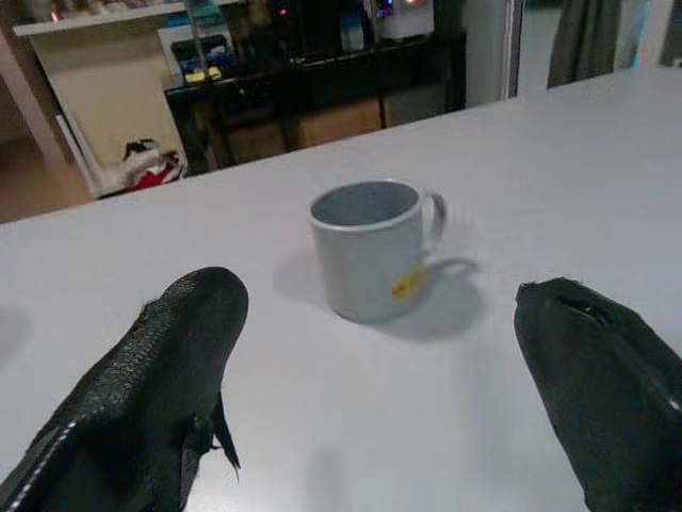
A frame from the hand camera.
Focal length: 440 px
### Could you figure out which of the point at <179, 286> and the grey mug @ <367, 246> is farther away?
the grey mug @ <367, 246>

### I'd like the distance from the camera to the point at <209, 420>.
about 80 mm

### Kindly provide the distance between the grey mug @ <367, 246> and the point at <378, 433>.
about 104 mm

